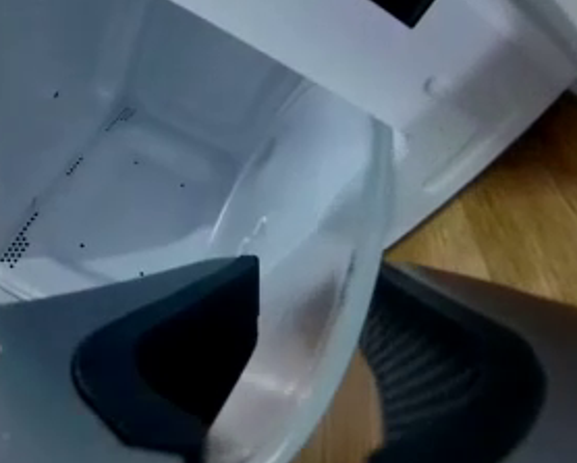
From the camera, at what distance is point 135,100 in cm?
35.8

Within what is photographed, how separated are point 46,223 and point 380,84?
314mm

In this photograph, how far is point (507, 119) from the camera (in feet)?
0.26

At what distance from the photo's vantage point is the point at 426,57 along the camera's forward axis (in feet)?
0.22

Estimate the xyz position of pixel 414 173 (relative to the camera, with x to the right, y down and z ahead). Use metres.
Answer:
(0.042, -0.017, 0.099)

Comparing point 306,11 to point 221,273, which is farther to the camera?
point 221,273

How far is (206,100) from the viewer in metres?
0.35

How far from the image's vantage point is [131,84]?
1.099 ft

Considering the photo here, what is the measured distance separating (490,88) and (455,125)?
1.5 cm

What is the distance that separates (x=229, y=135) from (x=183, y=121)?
0.208 ft

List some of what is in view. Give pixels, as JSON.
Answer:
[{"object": "clear round glass turntable plate", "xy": [306, 281]}]

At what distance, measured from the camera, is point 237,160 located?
0.42m

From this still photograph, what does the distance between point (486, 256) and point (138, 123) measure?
0.40m

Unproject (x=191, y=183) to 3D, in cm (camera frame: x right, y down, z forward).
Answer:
(-12.0, -5.4, 38.6)

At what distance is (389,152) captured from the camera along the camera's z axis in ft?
0.33

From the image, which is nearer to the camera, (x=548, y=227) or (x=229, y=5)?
(x=229, y=5)

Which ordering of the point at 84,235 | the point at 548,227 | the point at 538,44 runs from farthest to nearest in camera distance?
the point at 84,235 > the point at 548,227 > the point at 538,44

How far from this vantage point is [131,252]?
312 mm
